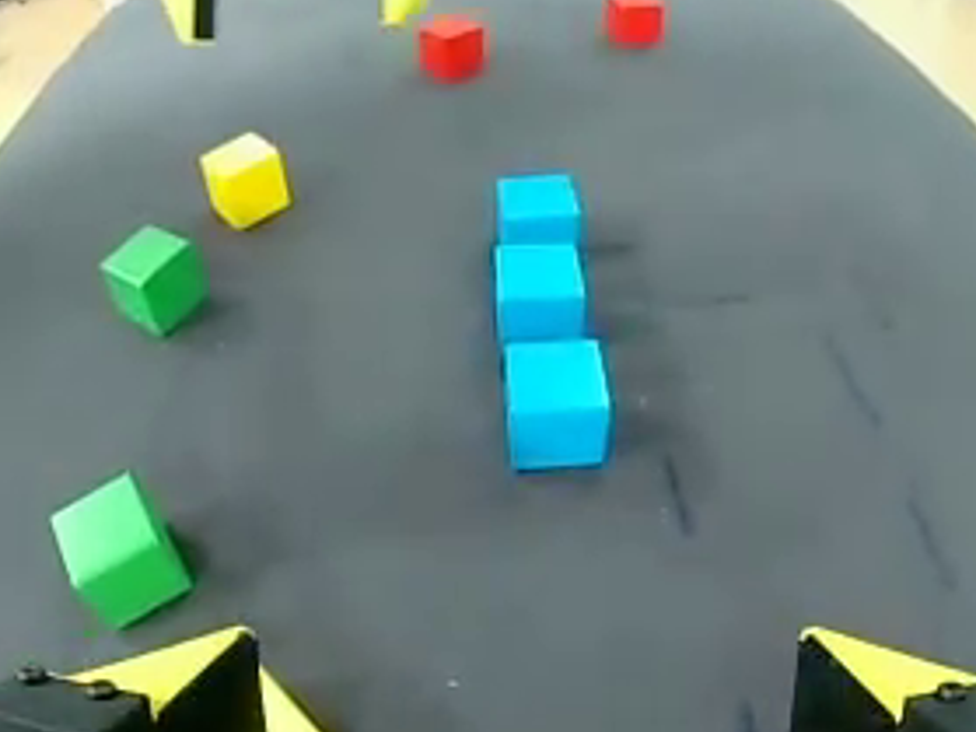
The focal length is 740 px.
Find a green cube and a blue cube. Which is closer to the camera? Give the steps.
Green cube: at (124, 565), depth ≈ 17.9 cm
Blue cube: at (557, 387), depth ≈ 22.6 cm
Depths: 17.9 < 22.6
Answer: green cube
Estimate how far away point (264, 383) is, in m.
0.26
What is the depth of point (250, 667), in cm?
9.8
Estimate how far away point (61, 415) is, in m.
0.25
